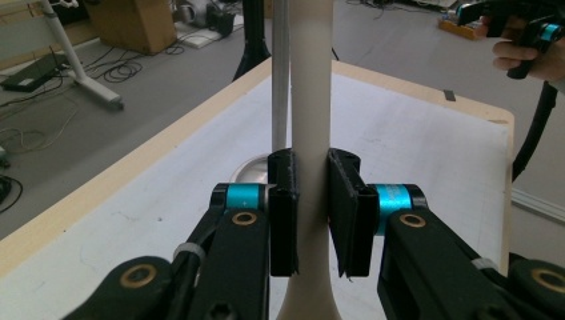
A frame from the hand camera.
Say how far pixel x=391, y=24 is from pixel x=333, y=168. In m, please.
~3.124 m

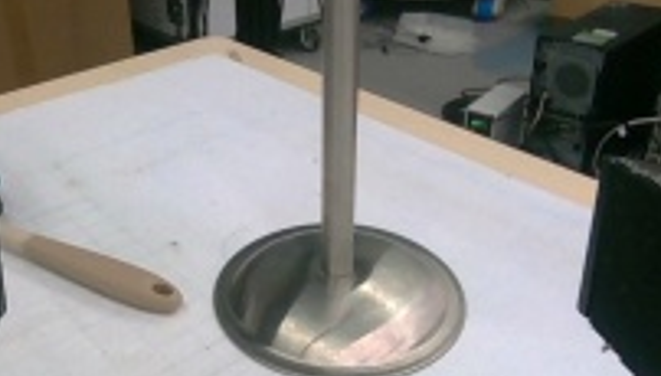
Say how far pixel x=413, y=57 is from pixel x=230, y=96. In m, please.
~2.288 m

